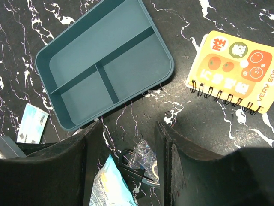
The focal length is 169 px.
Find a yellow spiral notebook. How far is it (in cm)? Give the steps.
Position in the image: (233, 73)
Edges: (226, 100), (248, 40)
Size in the image = √((248 - 226)² + (100 - 40)²) = 64 px
Physical size ≈ 8.1 cm
Distance from the camera = focal length · physical size / size in the image = 169 · 8.1 / 64 = 21.4 cm
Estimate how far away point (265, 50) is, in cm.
20.6
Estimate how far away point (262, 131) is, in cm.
21.8
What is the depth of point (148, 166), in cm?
25.1
